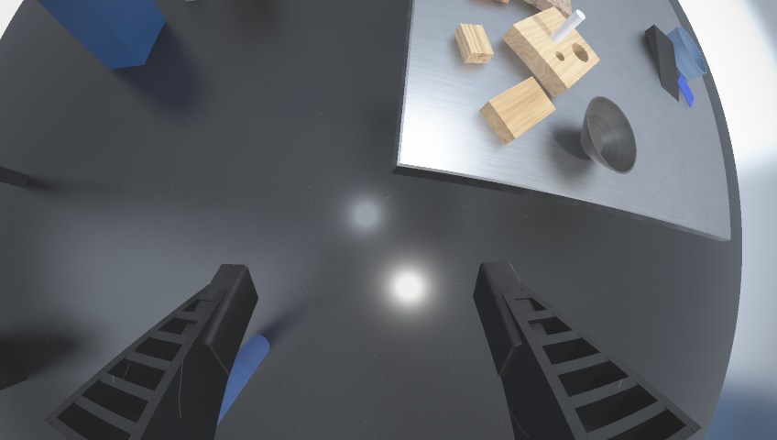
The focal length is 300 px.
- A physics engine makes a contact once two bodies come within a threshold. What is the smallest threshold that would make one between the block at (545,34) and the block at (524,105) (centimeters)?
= 3
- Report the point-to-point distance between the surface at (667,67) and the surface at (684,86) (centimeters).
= 9
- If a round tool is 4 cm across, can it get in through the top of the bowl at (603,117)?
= yep
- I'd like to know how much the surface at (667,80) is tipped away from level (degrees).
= 12
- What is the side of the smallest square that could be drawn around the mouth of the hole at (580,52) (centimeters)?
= 3
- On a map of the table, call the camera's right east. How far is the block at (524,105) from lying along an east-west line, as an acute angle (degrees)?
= 35
